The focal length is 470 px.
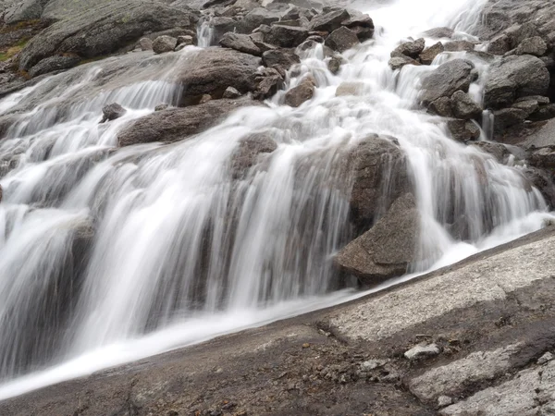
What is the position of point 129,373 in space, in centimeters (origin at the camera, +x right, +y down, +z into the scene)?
(-156, 176, 495)

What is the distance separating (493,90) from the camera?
10.7 meters

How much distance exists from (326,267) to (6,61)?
2146 cm

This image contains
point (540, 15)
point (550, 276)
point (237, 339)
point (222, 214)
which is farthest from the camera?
point (540, 15)

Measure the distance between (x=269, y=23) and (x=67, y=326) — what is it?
54.8 feet

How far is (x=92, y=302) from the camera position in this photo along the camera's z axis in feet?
22.7

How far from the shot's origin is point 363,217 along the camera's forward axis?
7125mm

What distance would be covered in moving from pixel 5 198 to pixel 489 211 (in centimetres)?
947

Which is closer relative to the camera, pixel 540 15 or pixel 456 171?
pixel 456 171

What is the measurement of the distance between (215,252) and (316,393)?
12.3 feet

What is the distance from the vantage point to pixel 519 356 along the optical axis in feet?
11.3

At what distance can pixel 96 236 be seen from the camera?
7684 mm

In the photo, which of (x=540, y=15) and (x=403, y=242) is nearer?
(x=403, y=242)

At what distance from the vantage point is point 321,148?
8617mm

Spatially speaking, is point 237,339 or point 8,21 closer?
point 237,339

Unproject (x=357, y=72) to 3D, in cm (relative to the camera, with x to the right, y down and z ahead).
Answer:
(241, -409, 1409)

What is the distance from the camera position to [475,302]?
4227 millimetres

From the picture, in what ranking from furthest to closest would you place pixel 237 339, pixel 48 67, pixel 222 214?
pixel 48 67 > pixel 222 214 > pixel 237 339

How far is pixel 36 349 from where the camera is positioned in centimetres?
651

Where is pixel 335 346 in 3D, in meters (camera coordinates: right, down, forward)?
(0.53, 1.27, 4.29)

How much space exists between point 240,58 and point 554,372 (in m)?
12.5

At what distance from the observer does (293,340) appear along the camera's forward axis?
452 centimetres

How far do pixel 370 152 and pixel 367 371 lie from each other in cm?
443
